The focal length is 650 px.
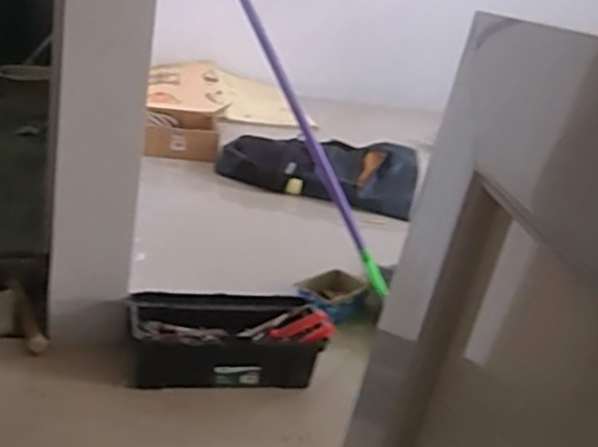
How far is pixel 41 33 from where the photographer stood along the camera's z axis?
234.4 cm

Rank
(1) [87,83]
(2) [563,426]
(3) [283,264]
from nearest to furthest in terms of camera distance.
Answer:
(2) [563,426]
(1) [87,83]
(3) [283,264]

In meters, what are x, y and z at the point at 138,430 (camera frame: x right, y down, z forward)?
(-0.232, 0.297, 0.946)

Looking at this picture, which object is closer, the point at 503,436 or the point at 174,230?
the point at 503,436

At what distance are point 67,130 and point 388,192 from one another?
3.746 ft

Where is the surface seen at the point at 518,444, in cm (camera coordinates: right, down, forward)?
(25.5, 25.9, 81.4)

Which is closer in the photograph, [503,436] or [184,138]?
[503,436]

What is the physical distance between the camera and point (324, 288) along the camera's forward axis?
4.328ft

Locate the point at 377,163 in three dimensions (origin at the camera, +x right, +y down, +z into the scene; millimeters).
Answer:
(236, -188, 2013)

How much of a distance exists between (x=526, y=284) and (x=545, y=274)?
1.08 inches

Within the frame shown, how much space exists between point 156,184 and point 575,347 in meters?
1.338

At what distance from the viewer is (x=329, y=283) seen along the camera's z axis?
1.331 metres

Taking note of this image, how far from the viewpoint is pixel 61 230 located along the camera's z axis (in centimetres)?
99.1

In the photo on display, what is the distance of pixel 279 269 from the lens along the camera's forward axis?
1847mm

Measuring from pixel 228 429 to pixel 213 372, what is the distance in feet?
0.282

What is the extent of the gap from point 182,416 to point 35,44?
1.916m

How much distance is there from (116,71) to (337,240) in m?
1.036

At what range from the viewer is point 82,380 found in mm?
997

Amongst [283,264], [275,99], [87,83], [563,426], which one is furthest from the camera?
[275,99]

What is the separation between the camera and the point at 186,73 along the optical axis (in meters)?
2.810

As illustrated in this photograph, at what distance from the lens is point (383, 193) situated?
190.9 cm

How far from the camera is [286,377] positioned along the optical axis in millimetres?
1025
